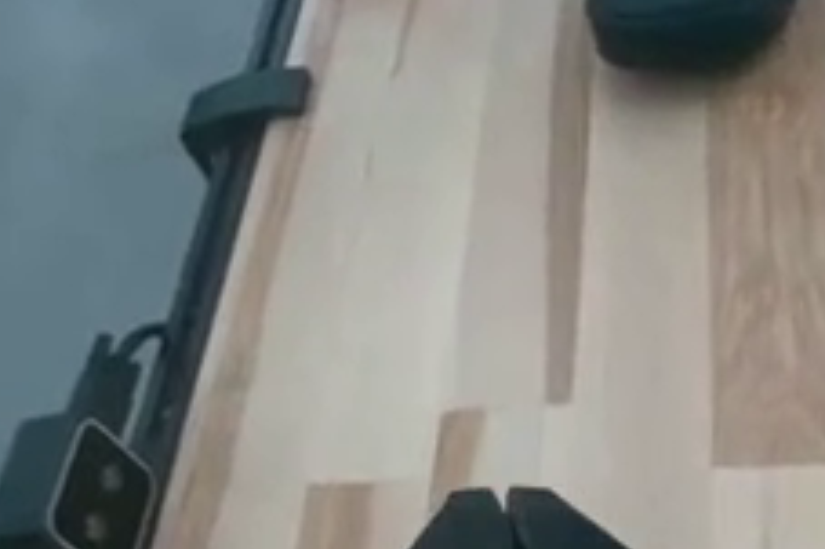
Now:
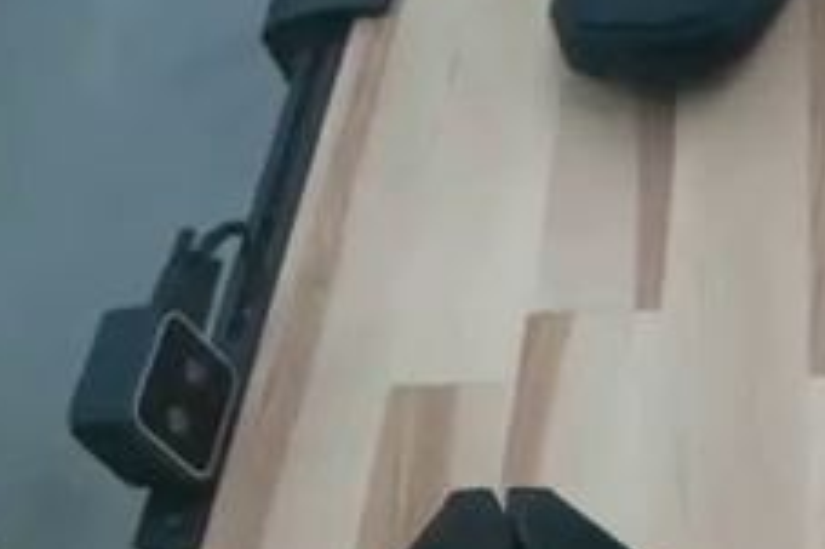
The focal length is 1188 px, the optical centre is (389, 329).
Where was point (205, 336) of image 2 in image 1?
[122, 441]
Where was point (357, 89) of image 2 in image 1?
[273, 190]
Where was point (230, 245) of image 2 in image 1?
[149, 347]
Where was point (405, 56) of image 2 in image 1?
[320, 155]
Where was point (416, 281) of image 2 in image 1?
[332, 381]
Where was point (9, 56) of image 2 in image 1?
out of view
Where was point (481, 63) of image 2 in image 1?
[394, 163]
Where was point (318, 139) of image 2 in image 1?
[235, 240]
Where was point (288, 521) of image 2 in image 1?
out of view
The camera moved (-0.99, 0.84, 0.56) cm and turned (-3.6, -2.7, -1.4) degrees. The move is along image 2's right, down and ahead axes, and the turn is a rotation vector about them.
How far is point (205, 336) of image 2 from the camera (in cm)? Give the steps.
Same point in image 1: (122, 441)
Lens distortion: small
With the camera's turn undone = (122, 441) rotated by (3.6, 2.7, 1.4) degrees = (179, 360)
Parallax in x = 179 - 205 = -26 px
Pixels from centre = 179 - 389 = -210 px
Depth = (focal length * move right - pixels from centre * move ahead) / parallax = (1188 * (-0.99) - (-210) * 0.56) / (-26) = (-1176.12 - (-117.6)) / (-26) = -1058.52 / (-26) = 40.7 cm
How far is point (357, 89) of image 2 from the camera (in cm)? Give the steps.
Same point in image 1: (273, 190)
Lens distortion: small
With the camera's turn undone = (273, 190) rotated by (3.6, 2.7, 1.4) degrees = (333, 112)
Parallax in x = 333 - 357 = -24 px
Pixels from centre = 333 - 389 = -56 px
Depth = (focal length * move right - pixels from centre * move ahead) / parallax = (1188 * (-0.99) - (-56) * 0.56) / (-24) = (-1176.12 - (-31.36)) / (-24) = -1144.76 / (-24) = 47.7 cm
